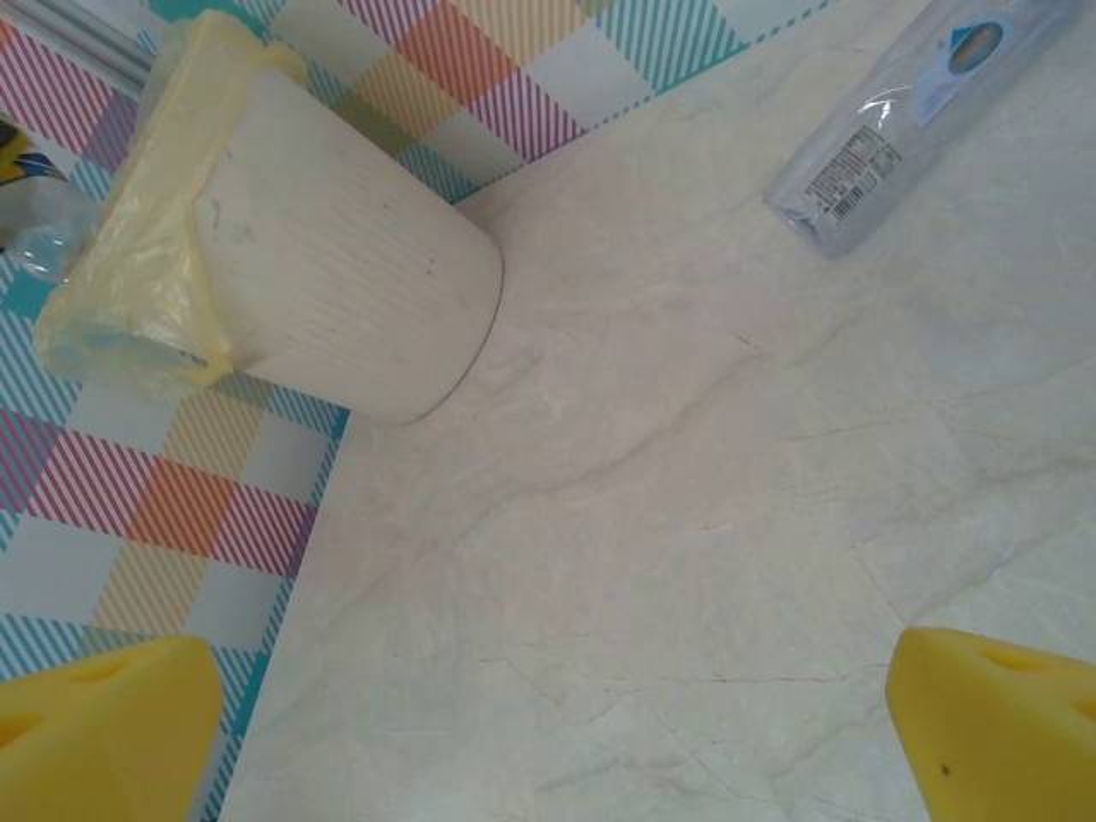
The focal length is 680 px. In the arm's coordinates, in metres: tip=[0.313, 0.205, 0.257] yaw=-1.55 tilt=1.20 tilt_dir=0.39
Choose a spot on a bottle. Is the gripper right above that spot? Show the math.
Bottle: at (961, 52)
Going straight down, the gripper lands at: (1026, 785)
Error right in the picture ≈ 0.097 m (measured in the arm's xy plane; from this camera angle, the point appears left of the landing spot)
Error up in the picture ≈ 0.315 m
Picture right, in the arm's axes = (cos(yaw), sin(yaw)) = (cos(-1.55), sin(-1.55)) = (0.021, -1.000)
Picture up, in the arm's axes = (-sin(yaw), cos(yaw)) = (1.000, 0.021)
Move = error right · picture right + error up · picture up = 0.097 · (0.021, -1.000) + 0.315 · (1.000, 0.021) = (0.317, -0.090) m
Target = tip + move = (0.313, 0.205) + (0.317, -0.090) = (0.630, 0.115) m
Distance to move = √(0.317² + (-0.090)²) = 0.330 m
Lined up (within 0.02 m)? 0.330 ≥ 0.02, so no
